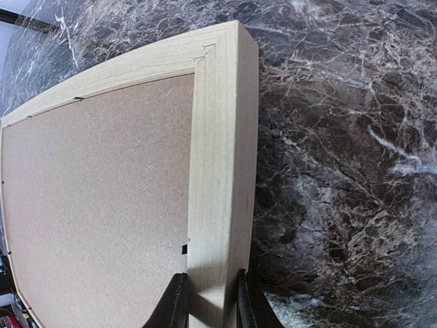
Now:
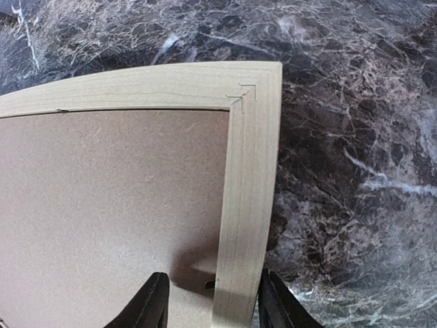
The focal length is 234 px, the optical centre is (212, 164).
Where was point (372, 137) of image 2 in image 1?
[400, 114]
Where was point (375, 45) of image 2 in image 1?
[395, 15]
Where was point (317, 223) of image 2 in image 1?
[341, 214]
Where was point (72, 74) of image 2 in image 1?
hidden
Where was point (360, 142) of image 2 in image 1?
[386, 120]
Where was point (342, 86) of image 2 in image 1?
[362, 60]
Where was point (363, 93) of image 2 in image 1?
[386, 66]
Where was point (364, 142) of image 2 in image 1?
[391, 119]
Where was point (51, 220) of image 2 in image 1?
[77, 204]
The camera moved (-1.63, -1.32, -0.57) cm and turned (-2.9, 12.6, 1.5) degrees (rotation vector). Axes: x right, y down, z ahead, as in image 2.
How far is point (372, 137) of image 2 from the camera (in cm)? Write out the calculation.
Match in image 1: (400, 114)
Lens distortion: too large to triangulate
Depth ~ 8.9 cm
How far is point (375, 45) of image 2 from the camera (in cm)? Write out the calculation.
Match in image 1: (395, 15)
Lens distortion: too large to triangulate
Depth ~ 8.4 cm
